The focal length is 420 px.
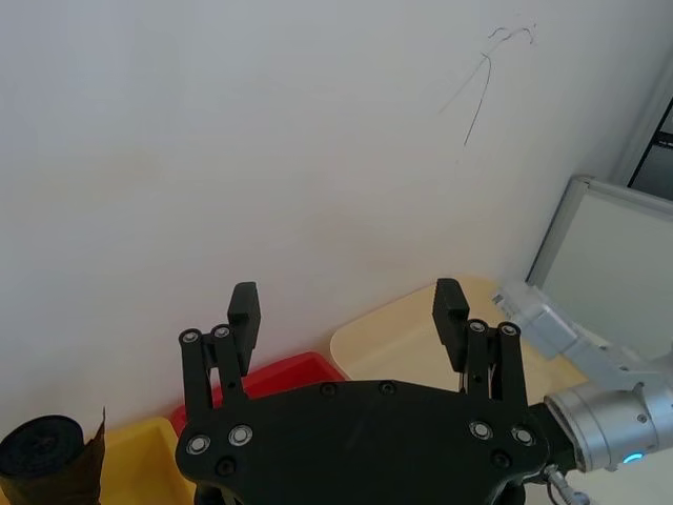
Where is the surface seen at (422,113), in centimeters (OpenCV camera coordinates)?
(9.7, -16.4, 47.0)

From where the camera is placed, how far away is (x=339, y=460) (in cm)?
9.6

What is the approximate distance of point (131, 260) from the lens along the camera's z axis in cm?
33.3

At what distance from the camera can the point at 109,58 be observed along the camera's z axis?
0.264m

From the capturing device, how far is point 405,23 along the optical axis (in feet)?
1.305

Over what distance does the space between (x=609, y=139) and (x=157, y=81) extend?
90.9 centimetres

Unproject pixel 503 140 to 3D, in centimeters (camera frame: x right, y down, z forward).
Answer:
(24.2, -17.0, 60.1)

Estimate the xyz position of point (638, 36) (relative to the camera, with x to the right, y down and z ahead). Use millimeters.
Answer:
(534, -391, 728)

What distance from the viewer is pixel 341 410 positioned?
0.351 ft

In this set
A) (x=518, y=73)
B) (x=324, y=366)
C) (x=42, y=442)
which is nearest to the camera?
(x=42, y=442)

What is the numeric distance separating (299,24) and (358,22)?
2.46 inches

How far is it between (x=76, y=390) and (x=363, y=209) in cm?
33.1

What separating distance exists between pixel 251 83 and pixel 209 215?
4.50 inches

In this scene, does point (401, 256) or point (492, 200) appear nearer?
point (401, 256)

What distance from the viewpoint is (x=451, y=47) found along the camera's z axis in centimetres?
45.2

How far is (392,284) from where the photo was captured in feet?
1.929

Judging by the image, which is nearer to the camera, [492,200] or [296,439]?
[296,439]

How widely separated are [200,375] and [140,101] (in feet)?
0.751

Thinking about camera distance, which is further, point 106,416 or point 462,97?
point 462,97

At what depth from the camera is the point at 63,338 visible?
325 millimetres

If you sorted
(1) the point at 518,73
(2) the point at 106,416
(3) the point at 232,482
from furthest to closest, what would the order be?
1. (1) the point at 518,73
2. (2) the point at 106,416
3. (3) the point at 232,482

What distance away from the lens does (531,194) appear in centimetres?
74.0

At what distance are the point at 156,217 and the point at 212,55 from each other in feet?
0.429
